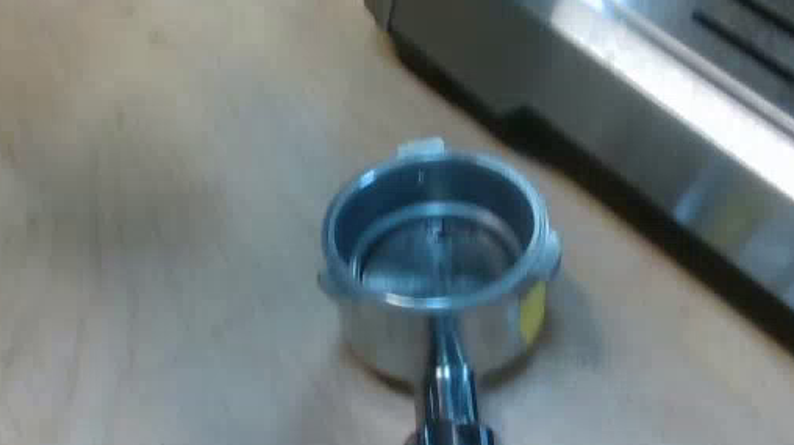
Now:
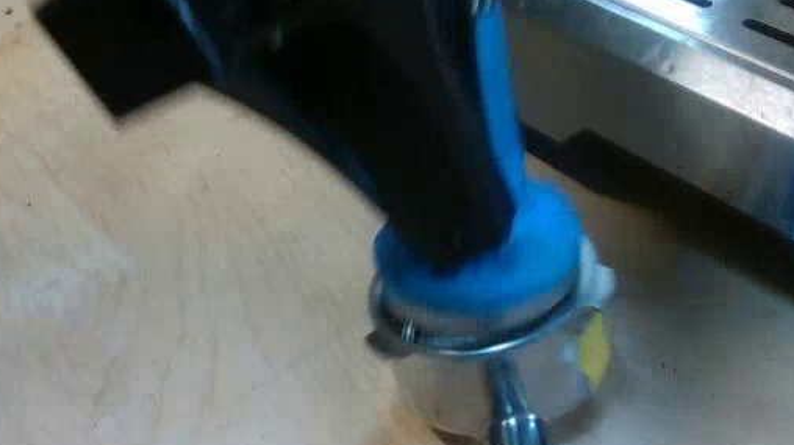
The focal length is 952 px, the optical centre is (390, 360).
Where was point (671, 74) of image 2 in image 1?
[621, 66]
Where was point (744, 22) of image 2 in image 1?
[694, 14]
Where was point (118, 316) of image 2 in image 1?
[28, 264]
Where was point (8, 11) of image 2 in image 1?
out of view
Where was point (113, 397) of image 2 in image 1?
[24, 358]
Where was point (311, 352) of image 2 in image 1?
[236, 321]
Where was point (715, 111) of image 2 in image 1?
[660, 112]
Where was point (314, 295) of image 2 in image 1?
[240, 257]
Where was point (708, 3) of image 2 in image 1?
out of view
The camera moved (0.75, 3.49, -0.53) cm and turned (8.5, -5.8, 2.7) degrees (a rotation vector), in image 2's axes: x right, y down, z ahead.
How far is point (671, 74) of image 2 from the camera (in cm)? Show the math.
In image 1: (621, 66)
Lens distortion: small
Without the rotation = (621, 66) rotated by (-8.5, 5.8, -2.7) degrees = (705, 196)
Disparity in y = 196 - 74 = 122 px
Pixels from centre = 196 - 360 = -164 px
Depth = (focal length × move down - pixels from centre × move ahead) / disparity = (952 × 3.49 - (-164) × (-0.53)) / 122 = (3322.48 - 86.92) / 122 = 3235.56 / 122 = 26.5 cm
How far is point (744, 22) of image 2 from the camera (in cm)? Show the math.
In image 1: (694, 14)
Lens distortion: small
Without the rotation = (694, 14) rotated by (-8.5, 5.8, -2.7) degrees = (775, 141)
Disparity in y = 141 - 22 = 119 px
Pixels from centre = 141 - 360 = -219 px
Depth = (focal length × move down - pixels from centre × move ahead) / disparity = (952 × 3.49 - (-219) × (-0.53)) / 119 = (3322.48 - 116.07) / 119 = 3206.41 / 119 = 26.9 cm
